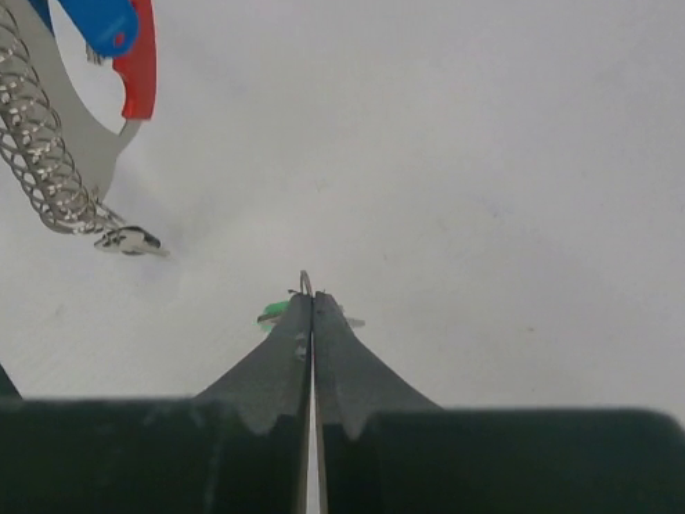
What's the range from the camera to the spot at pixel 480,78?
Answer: 40.1 cm
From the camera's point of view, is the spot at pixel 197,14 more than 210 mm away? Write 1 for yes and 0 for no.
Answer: 1
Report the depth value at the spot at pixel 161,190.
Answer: 36.6 cm
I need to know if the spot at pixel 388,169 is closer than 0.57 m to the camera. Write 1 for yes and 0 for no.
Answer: 1
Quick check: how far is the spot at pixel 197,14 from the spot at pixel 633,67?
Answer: 33.7 cm
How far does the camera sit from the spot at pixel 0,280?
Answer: 34.2 cm
